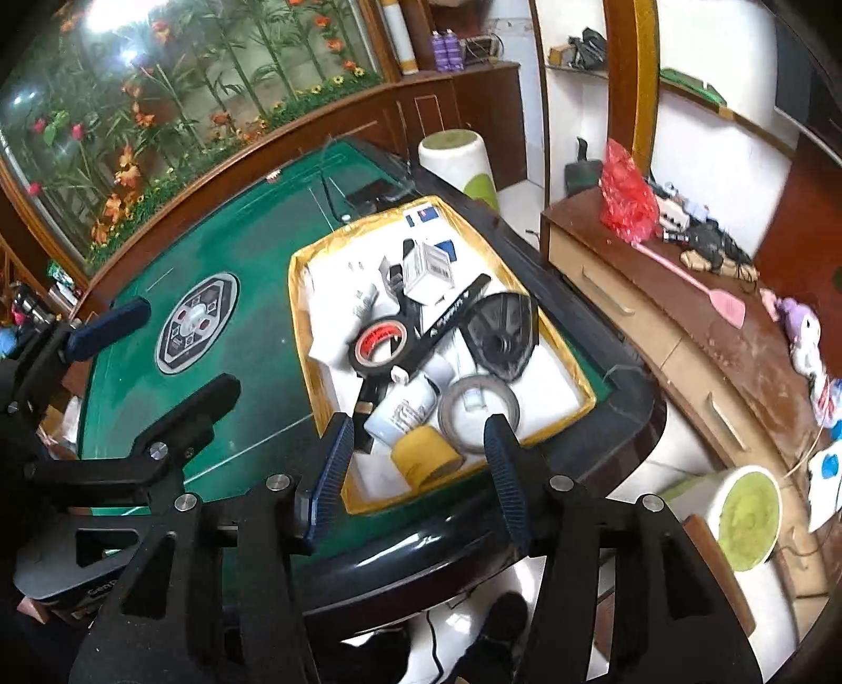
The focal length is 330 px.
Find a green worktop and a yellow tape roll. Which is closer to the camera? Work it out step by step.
Green worktop: at (237, 342), depth ≈ 37.0 cm
Yellow tape roll: at (425, 453), depth ≈ 20.9 cm
Compare the depths: 20.9 < 37.0
Closer: yellow tape roll
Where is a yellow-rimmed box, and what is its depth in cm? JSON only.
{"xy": [300, 316], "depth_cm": 29.9}
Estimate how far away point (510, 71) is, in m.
1.09
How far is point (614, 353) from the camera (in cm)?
24.3
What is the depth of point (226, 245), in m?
0.53
